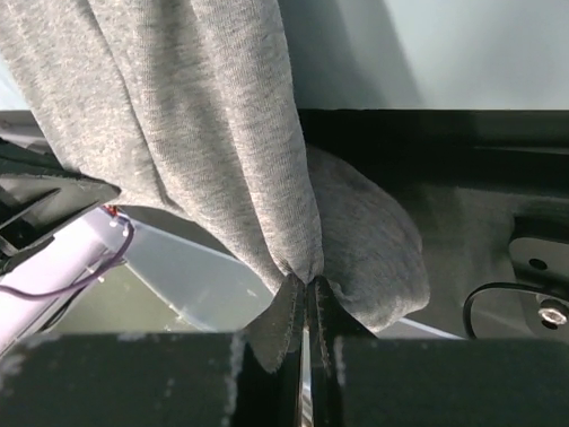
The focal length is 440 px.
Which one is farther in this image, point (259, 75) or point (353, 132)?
point (353, 132)

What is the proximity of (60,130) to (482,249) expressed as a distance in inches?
10.60

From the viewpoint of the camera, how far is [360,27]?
162 mm

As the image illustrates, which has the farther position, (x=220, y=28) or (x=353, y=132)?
(x=353, y=132)

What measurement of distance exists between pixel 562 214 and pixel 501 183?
25 mm

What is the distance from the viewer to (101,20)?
0.22m

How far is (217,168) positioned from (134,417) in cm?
16.8

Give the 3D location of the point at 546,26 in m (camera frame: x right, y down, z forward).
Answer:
(0.076, -0.054, 0.120)

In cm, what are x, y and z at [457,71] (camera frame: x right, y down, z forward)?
(6.2, -5.0, 15.1)

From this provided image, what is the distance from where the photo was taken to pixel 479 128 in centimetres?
16.3

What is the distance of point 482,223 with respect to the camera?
19.2cm

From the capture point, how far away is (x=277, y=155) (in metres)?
0.15

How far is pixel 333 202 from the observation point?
0.18 metres

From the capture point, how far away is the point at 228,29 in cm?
14.7

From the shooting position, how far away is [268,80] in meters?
0.15

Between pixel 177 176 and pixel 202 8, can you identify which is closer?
pixel 202 8

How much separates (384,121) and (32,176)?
0.24 metres
